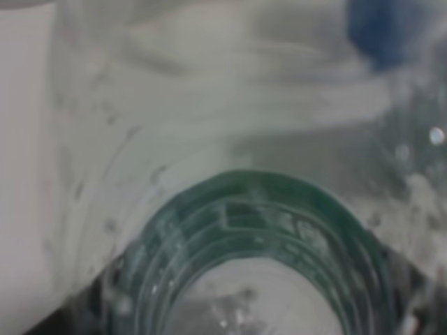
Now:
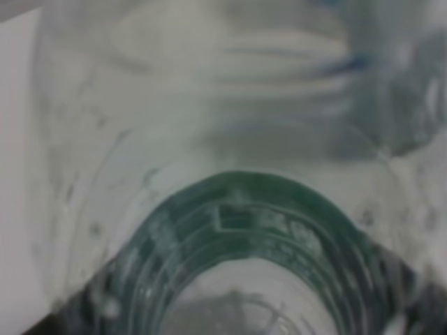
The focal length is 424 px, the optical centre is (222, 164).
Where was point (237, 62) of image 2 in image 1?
[264, 85]
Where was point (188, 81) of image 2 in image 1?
[214, 96]
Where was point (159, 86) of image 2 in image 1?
[186, 97]
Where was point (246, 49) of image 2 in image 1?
[273, 74]
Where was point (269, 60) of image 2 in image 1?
[295, 88]
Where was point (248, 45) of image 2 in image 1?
[276, 71]
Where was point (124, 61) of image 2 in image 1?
[155, 67]
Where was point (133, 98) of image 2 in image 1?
[159, 104]
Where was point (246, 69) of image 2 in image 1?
[271, 93]
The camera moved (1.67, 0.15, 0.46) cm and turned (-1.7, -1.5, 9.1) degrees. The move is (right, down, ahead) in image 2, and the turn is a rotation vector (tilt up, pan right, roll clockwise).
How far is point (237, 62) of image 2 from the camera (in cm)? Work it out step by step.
Same point in image 1: (264, 85)
Lens distortion: small
Corrected for the turn = (264, 85) rotated by (1.7, 1.5, -9.1) degrees = (261, 65)
Disparity in x = 261 - 237 = 24 px
Pixels from centre = 261 - 222 = 39 px
Depth = (focal length * move right - pixels from centre * move ahead) / disparity = (424 * 1.67 - 39 * 0.46) / 24 = (708.08 - 17.94) / 24 = 690.14 / 24 = 28.8 cm
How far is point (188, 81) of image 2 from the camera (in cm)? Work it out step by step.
Same point in image 1: (214, 96)
Lens distortion: small
Corrected for the turn = (214, 96) rotated by (1.7, 1.5, -9.1) degrees = (213, 84)
Disparity in x = 213 - 188 = 25 px
Pixels from centre = 213 - 222 = -9 px
Depth = (focal length * move right - pixels from centre * move ahead) / disparity = (424 * 1.67 - (-9) * 0.46) / 25 = (708.08 - (-4.14)) / 25 = 712.22 / 25 = 28.5 cm
